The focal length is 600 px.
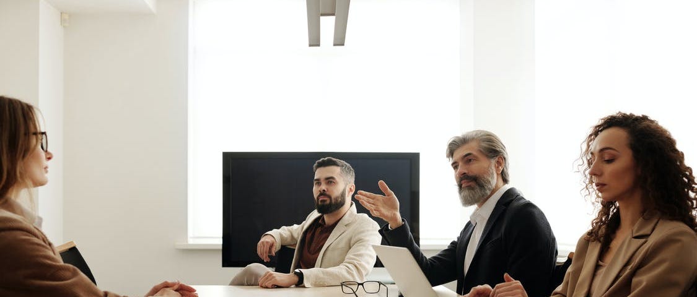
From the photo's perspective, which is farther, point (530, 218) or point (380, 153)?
point (380, 153)

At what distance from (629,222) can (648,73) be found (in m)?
2.74

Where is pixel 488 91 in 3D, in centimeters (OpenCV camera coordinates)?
(109, -45, 469)

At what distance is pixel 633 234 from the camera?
72.7 inches

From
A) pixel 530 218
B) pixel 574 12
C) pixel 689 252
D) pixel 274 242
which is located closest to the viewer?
pixel 689 252

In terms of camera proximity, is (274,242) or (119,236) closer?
(274,242)

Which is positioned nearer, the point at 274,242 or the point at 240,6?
the point at 274,242

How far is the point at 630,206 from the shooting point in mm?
1967

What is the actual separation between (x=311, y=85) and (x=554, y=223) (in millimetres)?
2273

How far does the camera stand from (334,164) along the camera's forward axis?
3.68m

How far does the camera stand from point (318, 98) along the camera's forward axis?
509 cm

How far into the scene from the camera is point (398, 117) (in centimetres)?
507

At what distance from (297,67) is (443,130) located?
1.35 m

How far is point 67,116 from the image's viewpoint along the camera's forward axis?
480cm

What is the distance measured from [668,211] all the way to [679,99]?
2.62 meters

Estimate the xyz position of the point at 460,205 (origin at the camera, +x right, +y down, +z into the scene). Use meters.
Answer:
(0.91, 0.46, 4.90)

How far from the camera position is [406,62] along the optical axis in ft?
16.7

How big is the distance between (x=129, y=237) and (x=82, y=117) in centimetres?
103

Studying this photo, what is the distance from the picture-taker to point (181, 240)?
477cm

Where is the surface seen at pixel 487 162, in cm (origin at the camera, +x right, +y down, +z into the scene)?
(68, 7, 293)

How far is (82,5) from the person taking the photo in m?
4.59

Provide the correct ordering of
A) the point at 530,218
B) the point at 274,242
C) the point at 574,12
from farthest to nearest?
the point at 574,12
the point at 274,242
the point at 530,218

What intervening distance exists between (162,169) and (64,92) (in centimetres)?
100
